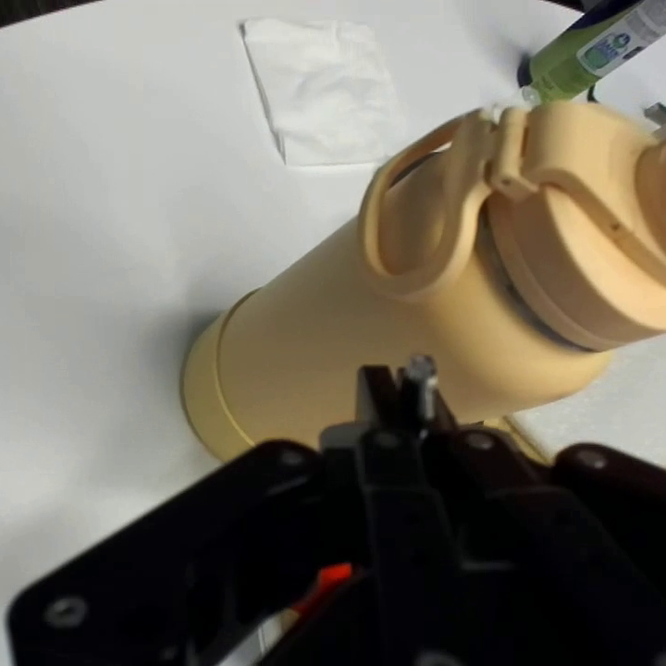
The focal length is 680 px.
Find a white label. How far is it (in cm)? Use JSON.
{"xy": [617, 43], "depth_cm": 51.5}
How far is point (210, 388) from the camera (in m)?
0.32
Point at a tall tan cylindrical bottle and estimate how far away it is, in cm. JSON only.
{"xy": [543, 241], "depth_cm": 17.3}
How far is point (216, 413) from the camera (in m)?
0.32
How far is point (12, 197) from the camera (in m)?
0.35
